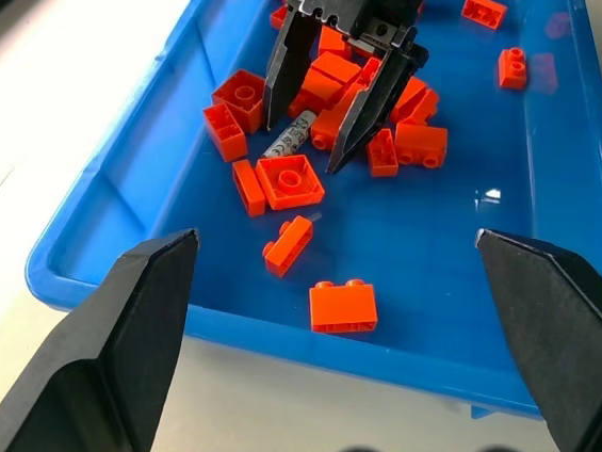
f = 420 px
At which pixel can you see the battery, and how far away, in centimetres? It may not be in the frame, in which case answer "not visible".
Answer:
x=289, y=136, 23.5 cm
